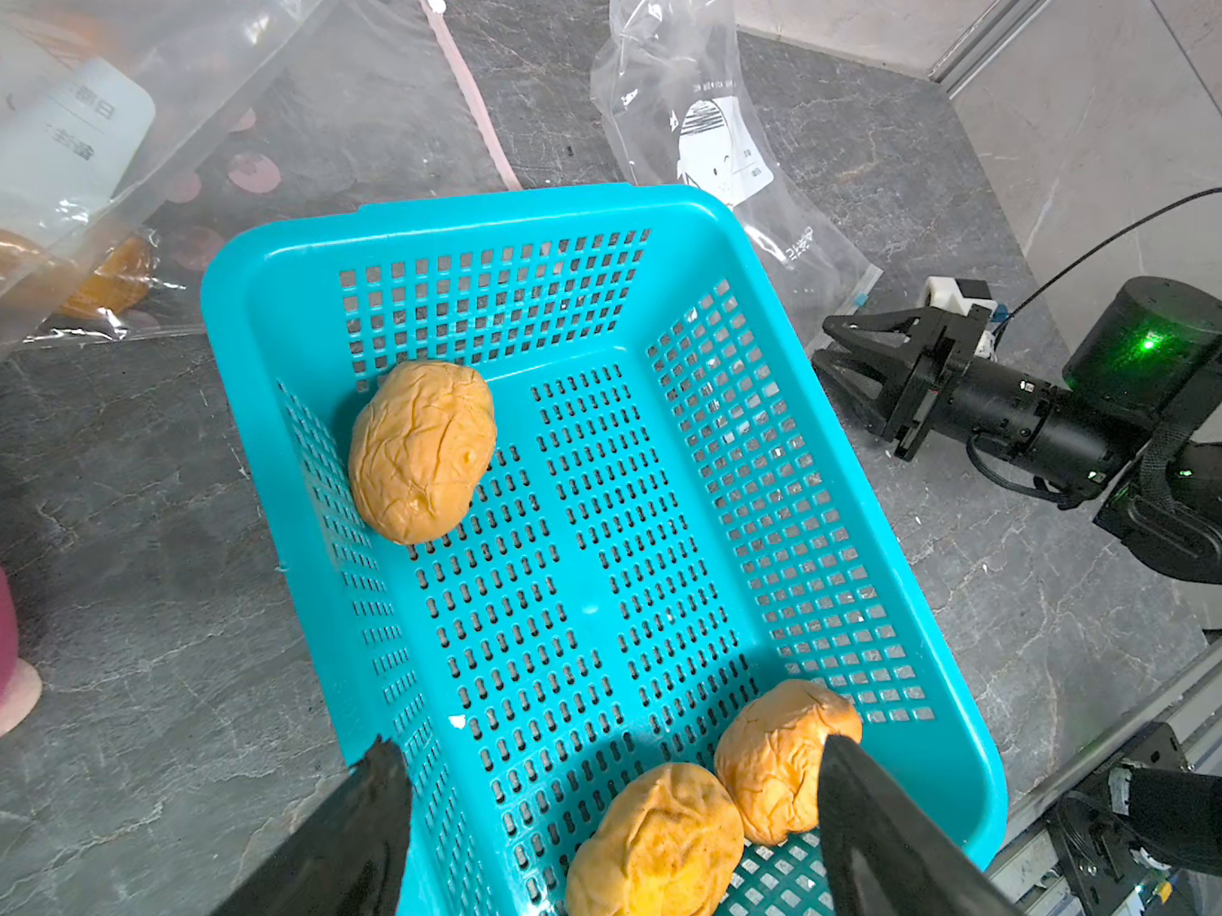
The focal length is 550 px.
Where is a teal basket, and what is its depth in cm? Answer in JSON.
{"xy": [674, 561], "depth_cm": 35.1}
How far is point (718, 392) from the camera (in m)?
0.34
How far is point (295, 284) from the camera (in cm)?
22.0
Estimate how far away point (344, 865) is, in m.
0.08
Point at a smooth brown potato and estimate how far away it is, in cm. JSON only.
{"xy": [652, 869], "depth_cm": 23.4}
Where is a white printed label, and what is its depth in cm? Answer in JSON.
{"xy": [739, 181], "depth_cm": 47.8}
